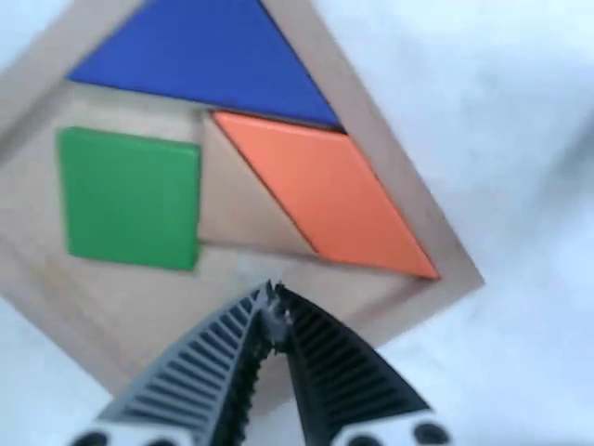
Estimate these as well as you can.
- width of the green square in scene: 4 centimetres
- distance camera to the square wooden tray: 11 centimetres
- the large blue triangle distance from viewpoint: 10 centimetres
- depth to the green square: 11 centimetres
